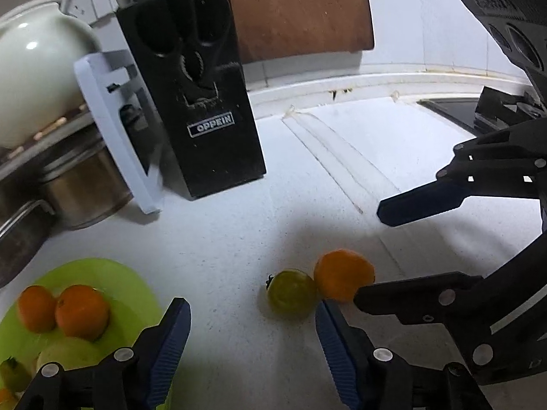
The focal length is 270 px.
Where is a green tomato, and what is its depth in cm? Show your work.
Location: (290, 289)
Opposite edges: (267, 291), (316, 291)
Apparent size = 316 - 267 = 49 px
True size ~ 2.8 cm
Depth = focal length * true size / apparent size = 270 * 2.8 / 49 = 15.4 cm
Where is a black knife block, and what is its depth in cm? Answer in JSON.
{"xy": [181, 32], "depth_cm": 15.2}
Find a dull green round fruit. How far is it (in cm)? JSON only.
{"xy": [73, 352], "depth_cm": 11.3}
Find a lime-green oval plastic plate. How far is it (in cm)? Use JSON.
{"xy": [136, 309], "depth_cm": 16.0}
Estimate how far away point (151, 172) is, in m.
0.269
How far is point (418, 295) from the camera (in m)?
0.089
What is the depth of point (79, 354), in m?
0.115
